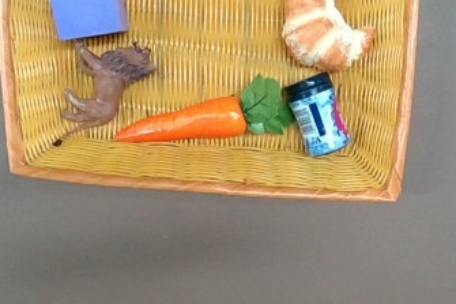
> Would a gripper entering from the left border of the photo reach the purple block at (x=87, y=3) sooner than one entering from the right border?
yes
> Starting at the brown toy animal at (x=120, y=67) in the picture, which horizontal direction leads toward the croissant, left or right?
right
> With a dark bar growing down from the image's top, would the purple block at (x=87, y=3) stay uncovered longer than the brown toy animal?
no
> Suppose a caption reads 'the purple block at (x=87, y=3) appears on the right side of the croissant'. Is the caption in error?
yes
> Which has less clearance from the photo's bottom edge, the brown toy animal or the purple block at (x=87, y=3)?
the brown toy animal
